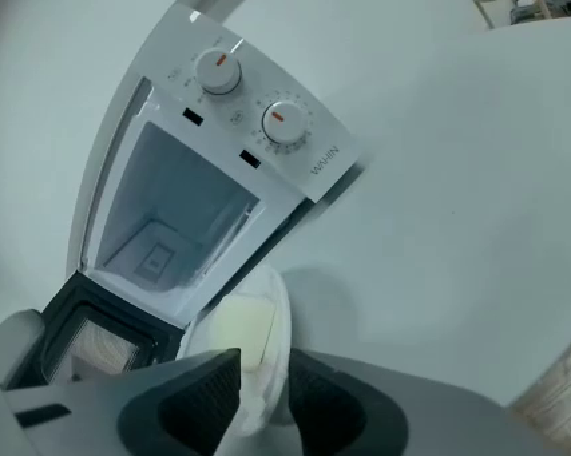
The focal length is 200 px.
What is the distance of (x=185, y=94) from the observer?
0.155 m

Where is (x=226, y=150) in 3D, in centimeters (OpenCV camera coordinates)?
(-6.2, -8.5, 20.8)

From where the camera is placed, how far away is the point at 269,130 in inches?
6.91

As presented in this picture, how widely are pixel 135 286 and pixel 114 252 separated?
3.49 inches

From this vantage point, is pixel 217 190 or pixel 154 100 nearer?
pixel 154 100

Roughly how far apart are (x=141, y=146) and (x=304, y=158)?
196mm

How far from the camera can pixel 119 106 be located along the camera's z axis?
2.116 ft

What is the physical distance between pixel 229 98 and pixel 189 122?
0.059m

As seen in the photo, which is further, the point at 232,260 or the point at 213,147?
the point at 232,260

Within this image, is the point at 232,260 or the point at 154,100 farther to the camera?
the point at 232,260

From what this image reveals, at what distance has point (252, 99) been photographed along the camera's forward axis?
0.542 ft

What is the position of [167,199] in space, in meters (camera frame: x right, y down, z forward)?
(-0.296, -0.078, 0.464)

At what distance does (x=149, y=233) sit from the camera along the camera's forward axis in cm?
44.5

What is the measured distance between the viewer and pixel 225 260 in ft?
0.900

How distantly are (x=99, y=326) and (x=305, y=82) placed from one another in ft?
3.339

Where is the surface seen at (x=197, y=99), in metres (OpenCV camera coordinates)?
(-0.076, -0.118, 0.159)

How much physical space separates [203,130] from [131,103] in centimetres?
8.9

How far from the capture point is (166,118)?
18.5cm

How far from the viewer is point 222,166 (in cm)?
21.6

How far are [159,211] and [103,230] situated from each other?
0.263 metres

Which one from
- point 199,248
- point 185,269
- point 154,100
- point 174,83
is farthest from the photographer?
point 199,248

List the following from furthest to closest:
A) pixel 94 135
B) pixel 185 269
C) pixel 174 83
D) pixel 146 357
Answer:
pixel 94 135 > pixel 185 269 > pixel 146 357 > pixel 174 83

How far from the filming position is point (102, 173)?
19.1 cm
